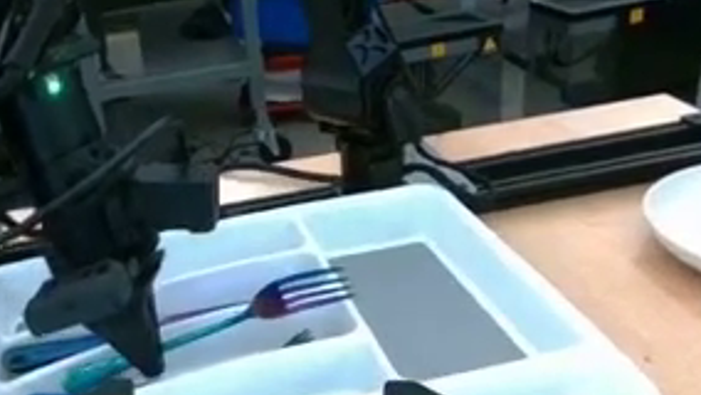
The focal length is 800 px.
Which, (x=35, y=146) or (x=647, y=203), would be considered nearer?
(x=35, y=146)

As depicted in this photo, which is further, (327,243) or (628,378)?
(327,243)

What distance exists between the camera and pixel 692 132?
0.83 metres

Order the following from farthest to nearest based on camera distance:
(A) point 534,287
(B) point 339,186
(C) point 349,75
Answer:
(B) point 339,186 > (C) point 349,75 > (A) point 534,287

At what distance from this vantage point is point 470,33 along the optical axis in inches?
99.66

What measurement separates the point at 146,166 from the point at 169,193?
0.076ft

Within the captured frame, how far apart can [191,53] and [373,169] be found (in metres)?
2.50

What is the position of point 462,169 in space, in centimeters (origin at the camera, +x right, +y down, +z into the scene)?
(9.7, -2.4, 77.0)

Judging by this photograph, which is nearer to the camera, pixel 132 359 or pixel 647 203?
pixel 132 359

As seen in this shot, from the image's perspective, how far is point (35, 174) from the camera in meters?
0.43

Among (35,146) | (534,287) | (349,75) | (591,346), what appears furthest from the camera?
(349,75)

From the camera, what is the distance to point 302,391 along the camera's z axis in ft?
1.61

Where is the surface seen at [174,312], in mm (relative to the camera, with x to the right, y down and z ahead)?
(-130, 84, 573)

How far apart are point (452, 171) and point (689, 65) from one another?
7.107 ft

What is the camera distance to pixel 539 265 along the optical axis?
0.66 m

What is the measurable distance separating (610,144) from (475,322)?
306mm

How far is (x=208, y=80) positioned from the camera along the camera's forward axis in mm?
2915

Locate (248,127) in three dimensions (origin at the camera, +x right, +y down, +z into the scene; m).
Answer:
(-0.386, -0.258, 2.965)

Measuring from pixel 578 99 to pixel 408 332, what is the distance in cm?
214.3

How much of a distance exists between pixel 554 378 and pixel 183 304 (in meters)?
0.26

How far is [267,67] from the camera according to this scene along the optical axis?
3.01m

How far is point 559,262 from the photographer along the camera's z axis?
2.187 ft

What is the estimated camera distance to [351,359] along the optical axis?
0.50 metres
